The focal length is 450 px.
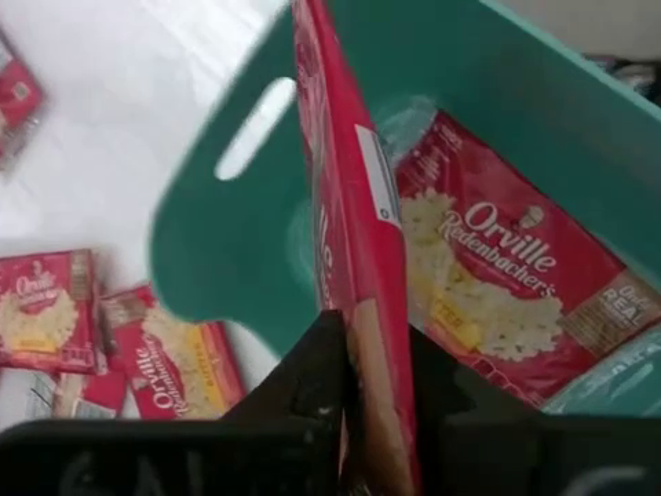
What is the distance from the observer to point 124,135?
0.359 meters

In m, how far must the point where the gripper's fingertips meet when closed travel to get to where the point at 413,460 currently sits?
0.047

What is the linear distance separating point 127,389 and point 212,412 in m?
0.095

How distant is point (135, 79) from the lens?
0.351 m

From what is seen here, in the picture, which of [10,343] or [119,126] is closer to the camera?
[119,126]

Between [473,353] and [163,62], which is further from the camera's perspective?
[163,62]

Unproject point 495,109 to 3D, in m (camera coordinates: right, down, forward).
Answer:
(0.083, -0.070, 0.230)

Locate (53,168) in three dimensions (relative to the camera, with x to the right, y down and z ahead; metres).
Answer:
(-0.253, -0.072, 0.389)

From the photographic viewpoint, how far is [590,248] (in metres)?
0.238

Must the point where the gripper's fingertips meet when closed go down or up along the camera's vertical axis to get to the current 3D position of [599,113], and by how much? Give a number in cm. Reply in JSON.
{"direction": "up", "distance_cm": 6.5}

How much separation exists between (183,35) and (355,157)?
12.41 inches

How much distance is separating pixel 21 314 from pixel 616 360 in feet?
1.527

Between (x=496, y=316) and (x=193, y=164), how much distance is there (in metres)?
0.180

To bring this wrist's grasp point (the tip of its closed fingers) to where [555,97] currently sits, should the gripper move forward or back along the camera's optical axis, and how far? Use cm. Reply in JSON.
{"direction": "forward", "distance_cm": 6.3}

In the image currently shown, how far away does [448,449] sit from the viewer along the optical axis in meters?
0.056

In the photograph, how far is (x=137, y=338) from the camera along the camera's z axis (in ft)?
1.158

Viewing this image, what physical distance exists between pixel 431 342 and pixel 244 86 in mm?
148

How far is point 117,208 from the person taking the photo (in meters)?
0.366

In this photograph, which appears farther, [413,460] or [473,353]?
[473,353]

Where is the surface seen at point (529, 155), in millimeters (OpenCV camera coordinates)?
(106, -50, 245)

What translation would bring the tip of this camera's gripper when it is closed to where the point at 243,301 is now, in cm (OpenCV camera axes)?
(-5.4, 1.1, 14.3)

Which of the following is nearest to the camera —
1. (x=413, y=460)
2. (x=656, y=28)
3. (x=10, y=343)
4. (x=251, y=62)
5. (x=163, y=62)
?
(x=413, y=460)

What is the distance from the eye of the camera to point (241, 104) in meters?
0.196

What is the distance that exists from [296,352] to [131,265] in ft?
1.075

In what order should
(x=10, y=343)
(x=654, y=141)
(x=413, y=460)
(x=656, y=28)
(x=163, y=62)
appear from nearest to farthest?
(x=413, y=460)
(x=654, y=141)
(x=656, y=28)
(x=163, y=62)
(x=10, y=343)

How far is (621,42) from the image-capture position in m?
0.241

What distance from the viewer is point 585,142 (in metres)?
0.187
